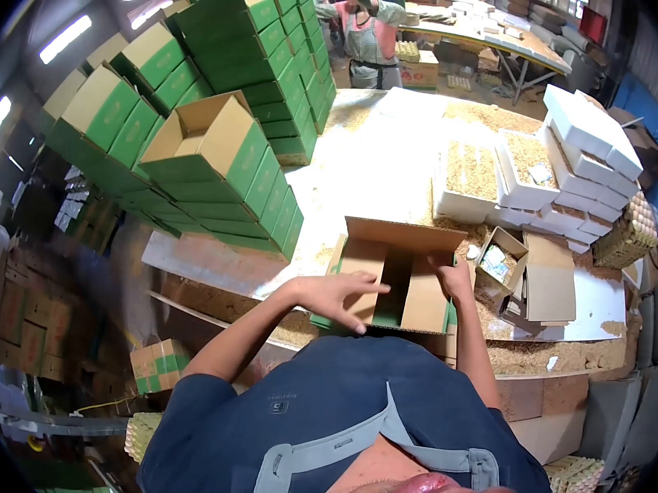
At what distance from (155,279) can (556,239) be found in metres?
2.528

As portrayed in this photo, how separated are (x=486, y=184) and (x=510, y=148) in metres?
0.155

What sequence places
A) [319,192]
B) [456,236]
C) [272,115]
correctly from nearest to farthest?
[456,236], [272,115], [319,192]

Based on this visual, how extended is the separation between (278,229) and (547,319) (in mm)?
881

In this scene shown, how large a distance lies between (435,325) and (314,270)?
18.54 inches

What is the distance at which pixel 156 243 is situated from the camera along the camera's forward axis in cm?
102.1

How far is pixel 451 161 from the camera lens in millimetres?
694

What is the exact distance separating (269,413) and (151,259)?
42.84 inches

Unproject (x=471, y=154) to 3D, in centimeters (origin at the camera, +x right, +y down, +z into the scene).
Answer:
(46.8, -30.3, 69.3)

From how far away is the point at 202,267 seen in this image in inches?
36.16

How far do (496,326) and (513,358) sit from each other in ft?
0.558

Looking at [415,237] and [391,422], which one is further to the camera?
[415,237]

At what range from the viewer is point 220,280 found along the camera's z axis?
888 millimetres

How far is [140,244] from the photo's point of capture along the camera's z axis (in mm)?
1685

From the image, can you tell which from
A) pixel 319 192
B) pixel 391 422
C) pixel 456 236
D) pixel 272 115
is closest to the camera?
pixel 391 422

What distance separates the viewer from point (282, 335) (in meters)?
0.907

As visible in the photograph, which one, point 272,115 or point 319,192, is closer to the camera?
point 272,115

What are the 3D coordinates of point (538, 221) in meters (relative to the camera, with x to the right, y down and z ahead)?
(0.715, -0.084, 0.640)

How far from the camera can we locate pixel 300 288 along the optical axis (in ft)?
1.259

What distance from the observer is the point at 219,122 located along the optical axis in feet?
1.437

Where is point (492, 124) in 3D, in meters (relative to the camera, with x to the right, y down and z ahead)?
(0.822, -0.616, 0.964)

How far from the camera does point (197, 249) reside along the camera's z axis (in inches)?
38.12
